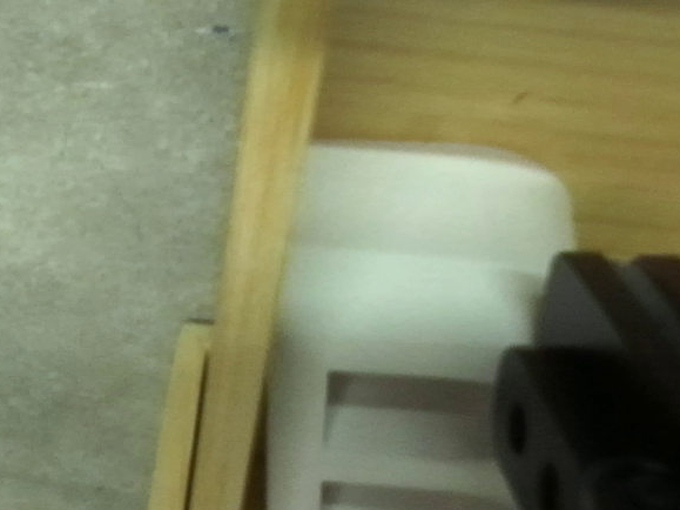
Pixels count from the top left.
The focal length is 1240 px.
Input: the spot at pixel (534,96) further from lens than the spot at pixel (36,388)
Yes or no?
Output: No.
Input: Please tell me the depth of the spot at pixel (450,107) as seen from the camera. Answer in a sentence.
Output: The distance between the camera and the spot at pixel (450,107) comes out to 19 cm.
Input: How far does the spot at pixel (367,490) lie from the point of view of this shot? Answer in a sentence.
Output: The camera is separated from the spot at pixel (367,490) by 20 cm.
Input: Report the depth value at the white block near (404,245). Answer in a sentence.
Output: In camera coordinates, the white block near (404,245) has a depth of 18 cm.
